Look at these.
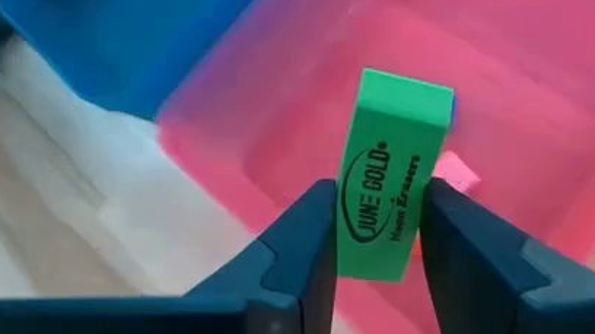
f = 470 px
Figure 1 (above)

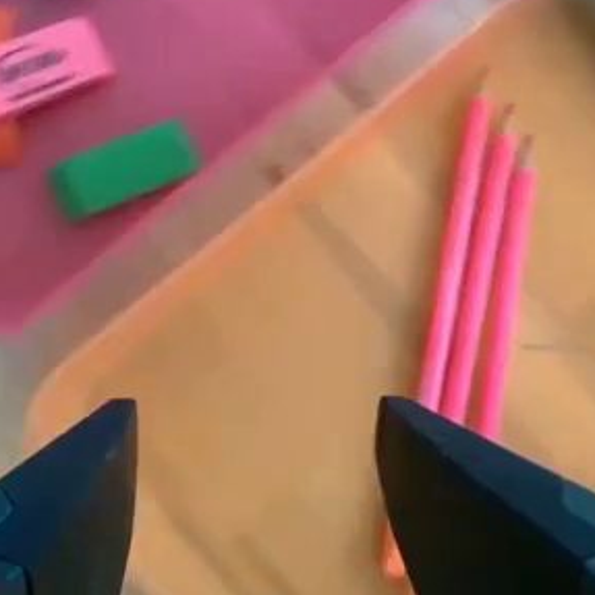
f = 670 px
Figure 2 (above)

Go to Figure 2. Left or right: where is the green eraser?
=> left
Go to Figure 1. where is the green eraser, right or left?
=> right
